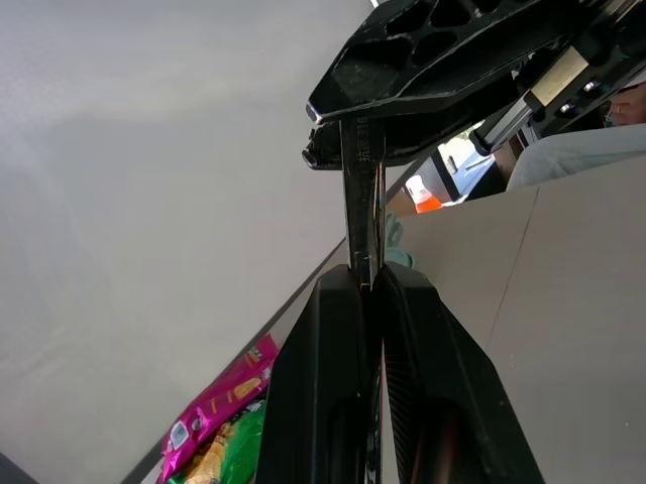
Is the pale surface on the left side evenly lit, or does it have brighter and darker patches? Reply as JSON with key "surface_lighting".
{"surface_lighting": "brighter and darker patches"}

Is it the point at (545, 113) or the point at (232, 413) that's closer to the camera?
the point at (545, 113)

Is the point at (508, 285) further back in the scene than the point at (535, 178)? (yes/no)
no

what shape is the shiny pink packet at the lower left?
Long and narrow, roughly rectangular

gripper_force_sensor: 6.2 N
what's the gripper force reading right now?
The gripper force sensor reads 6.2 N.

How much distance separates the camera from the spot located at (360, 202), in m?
0.094 m

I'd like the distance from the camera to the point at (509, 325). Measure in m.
0.403 m

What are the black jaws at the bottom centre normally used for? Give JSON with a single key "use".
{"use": "gripping and holding objects"}

